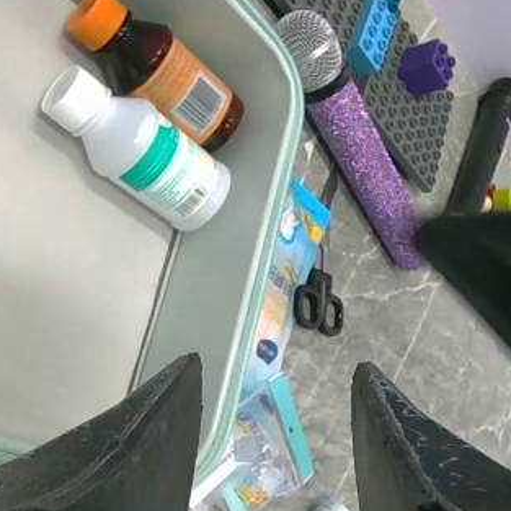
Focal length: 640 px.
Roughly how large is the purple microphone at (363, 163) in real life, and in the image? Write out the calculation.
Physical span ≈ 24.1 cm
Opposite edges: (293, 12), (413, 269)
Span in pixels = √((413 − 293)² + (269 − 12)²) = 284 px
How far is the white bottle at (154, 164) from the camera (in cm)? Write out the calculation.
Physical span ≈ 10.4 cm
Opposite edges: (55, 79), (213, 214)
Span in pixels = √((213 − 55)² + (214 − 79)²) = 208 px
Distance = focal length × physical span ÷ span in pixels = 640 × 10.4 ÷ 208 = 32.0 cm
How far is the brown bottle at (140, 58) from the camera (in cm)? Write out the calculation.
Physical span ≈ 10.2 cm
Opposite edges: (82, 0), (224, 142)
Span in pixels = √((224 − 82)² + (142 − 0)²) = 201 px
Distance = focal length × physical span ÷ span in pixels = 640 × 10.2 ÷ 201 = 32.5 cm
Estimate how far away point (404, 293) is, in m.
0.603
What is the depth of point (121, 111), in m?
0.318
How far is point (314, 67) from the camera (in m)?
0.458
